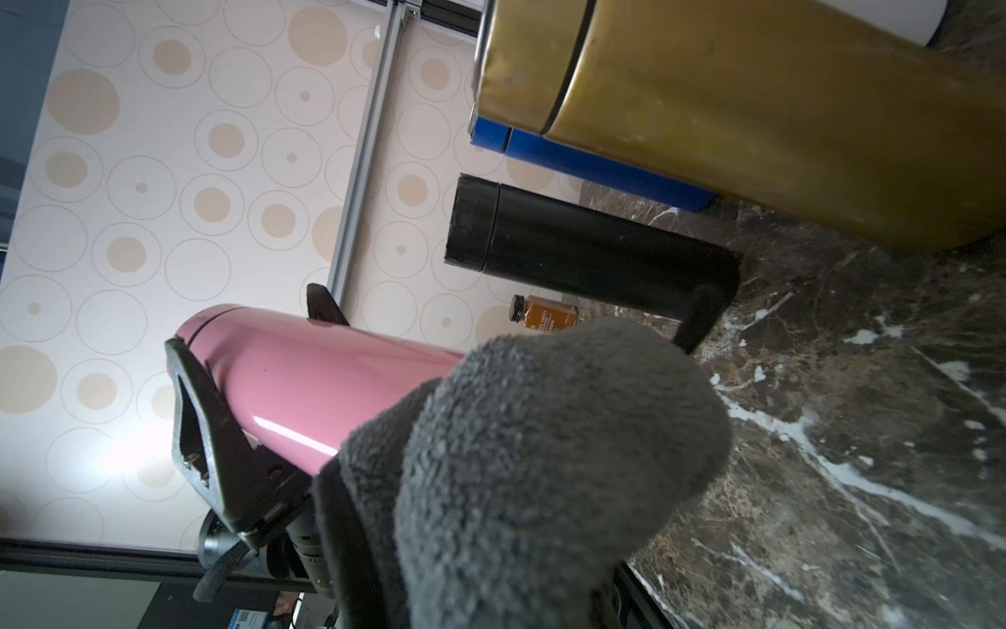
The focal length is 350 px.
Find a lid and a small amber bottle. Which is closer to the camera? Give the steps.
Lid: pixel (473, 217), depth: about 23.7 cm
Small amber bottle: pixel (546, 315), depth: about 56.4 cm
Compare the depths: 23.7 < 56.4
Closer to the camera: lid
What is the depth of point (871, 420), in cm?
17.4
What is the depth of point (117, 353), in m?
0.611
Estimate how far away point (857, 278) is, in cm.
19.1
